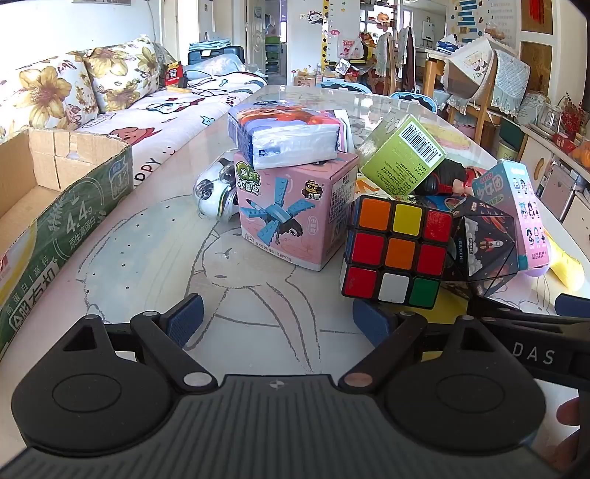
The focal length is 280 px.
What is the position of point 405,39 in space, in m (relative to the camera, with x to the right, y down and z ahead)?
(0.880, -1.366, 1.425)

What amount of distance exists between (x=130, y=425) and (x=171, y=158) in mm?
328

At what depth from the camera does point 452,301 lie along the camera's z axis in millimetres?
143

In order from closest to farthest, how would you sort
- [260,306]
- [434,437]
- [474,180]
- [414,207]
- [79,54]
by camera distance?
[434,437] < [414,207] < [260,306] < [474,180] < [79,54]

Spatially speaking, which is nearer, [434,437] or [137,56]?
[434,437]

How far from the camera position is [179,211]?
0.22 meters

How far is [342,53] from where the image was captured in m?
3.10

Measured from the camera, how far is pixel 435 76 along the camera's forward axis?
148.9 cm

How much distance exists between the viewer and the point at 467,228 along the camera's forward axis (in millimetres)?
123

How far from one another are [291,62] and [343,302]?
4031mm

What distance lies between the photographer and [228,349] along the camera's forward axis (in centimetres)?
12.4

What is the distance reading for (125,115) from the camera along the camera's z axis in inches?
34.41

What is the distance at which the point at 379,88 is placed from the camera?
333.5cm

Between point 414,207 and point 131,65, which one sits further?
point 131,65

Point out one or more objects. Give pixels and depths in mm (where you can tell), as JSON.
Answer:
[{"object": "pink brick-toy box", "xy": [291, 210], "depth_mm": 148}, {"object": "green box", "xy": [401, 155], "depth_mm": 190}, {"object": "glass-topped table", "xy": [147, 228]}, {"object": "clear toy", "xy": [216, 192]}, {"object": "colour puzzle cube", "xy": [396, 251], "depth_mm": 115}, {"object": "floral sofa", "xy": [74, 88], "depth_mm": 663}]

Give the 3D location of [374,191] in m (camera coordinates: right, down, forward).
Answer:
(0.066, -0.029, 0.183)

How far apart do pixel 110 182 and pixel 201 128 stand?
574 millimetres

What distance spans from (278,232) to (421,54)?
6.784 ft
